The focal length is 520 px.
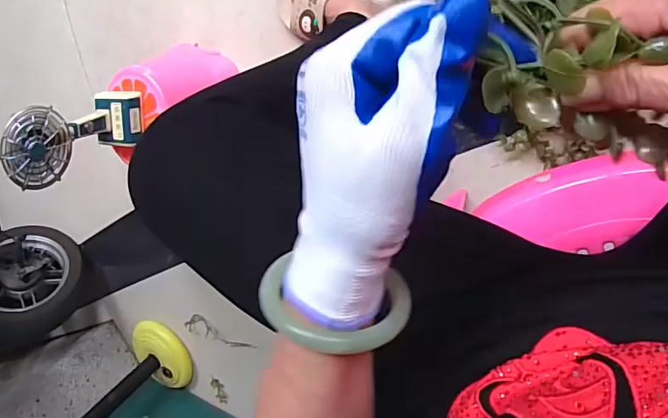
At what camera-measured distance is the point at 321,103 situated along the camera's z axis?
0.195 meters

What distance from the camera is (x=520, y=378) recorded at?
0.821 ft

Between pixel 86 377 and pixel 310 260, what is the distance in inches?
50.69

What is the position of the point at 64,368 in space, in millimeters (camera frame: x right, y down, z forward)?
(-747, 397, 1199)

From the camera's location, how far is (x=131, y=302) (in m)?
1.298

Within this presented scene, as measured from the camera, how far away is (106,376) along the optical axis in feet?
4.216

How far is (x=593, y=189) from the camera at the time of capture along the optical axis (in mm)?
408

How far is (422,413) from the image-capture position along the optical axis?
327 mm

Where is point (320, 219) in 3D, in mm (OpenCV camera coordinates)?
(-6, 4, 212)

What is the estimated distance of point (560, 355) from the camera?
250 mm

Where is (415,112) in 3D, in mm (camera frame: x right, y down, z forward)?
(27, -33, 175)

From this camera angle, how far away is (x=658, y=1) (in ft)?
0.475

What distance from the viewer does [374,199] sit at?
192 millimetres
